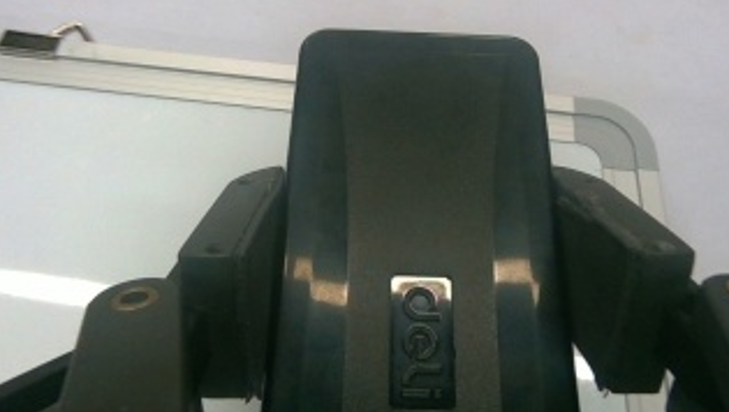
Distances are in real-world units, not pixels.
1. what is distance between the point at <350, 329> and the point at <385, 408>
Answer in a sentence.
Taking depth into account, the point at <350, 329> and the point at <385, 408> are 1.2 centimetres apart.
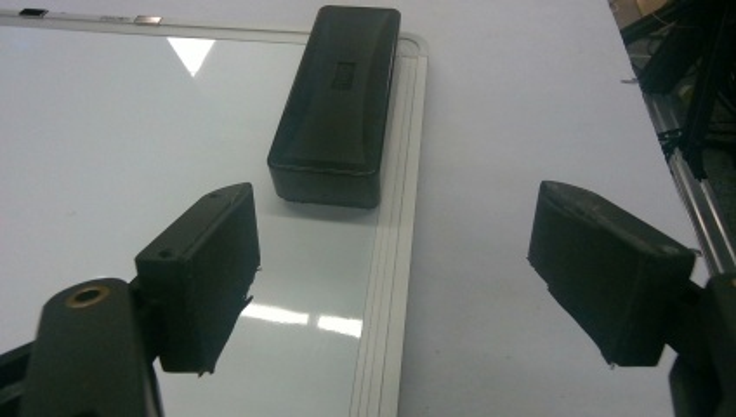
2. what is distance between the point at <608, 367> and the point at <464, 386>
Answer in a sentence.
Taking depth into account, the point at <608, 367> and the point at <464, 386> are 5.9 centimetres apart.
